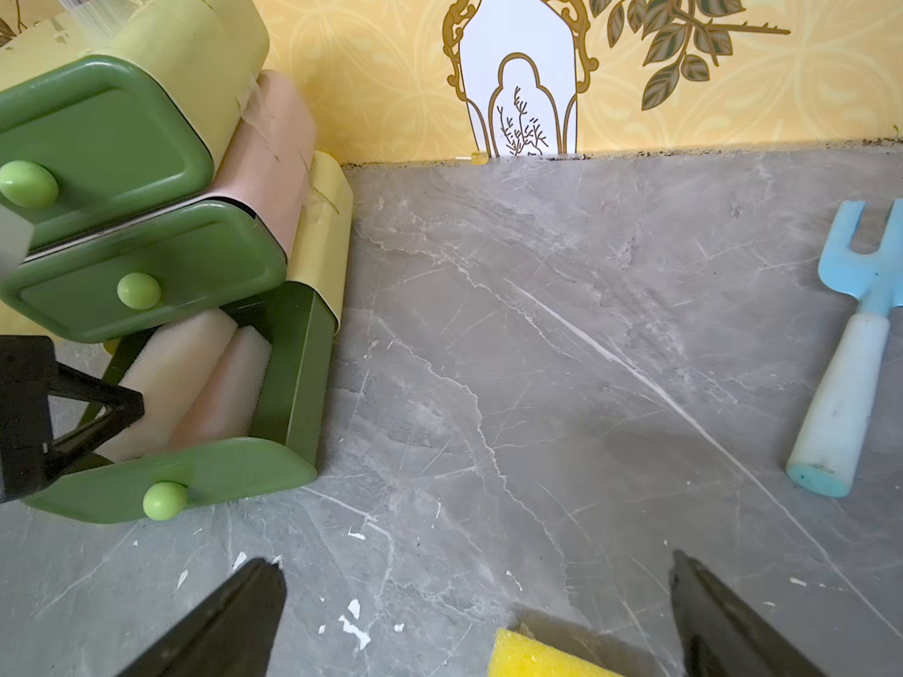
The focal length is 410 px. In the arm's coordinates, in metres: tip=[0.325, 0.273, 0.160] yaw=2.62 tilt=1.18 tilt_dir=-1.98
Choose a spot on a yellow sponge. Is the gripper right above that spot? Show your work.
Yellow sponge: pixel (563, 675)
Where the gripper would land: (543, 652)
Offset right in the picture ≈ 0.008 m
Offset up in the picture ≈ -0.008 m
Picture right, in the arm's axes = (cos(yaw), sin(yaw)) = (cos(2.62), sin(2.62)) = (-0.867, 0.498)
Picture up, in the arm's axes = (-sin(yaw), cos(yaw)) = (-0.498, -0.867)
Move = offset right * picture right + offset up * picture up = 0.008 * (-0.867, 0.498) + (-0.008) * (-0.498, -0.867) = (-0.003, 0.011) m
Target = tip + move = (0.325, 0.273) + (-0.003, 0.011) = (0.322, 0.284) m
Distance to move = sqrt((-0.003)^2 + 0.011^2) = 0.011 m
Lined up (within 0.02 m)? 0.011 < 0.02, so yes
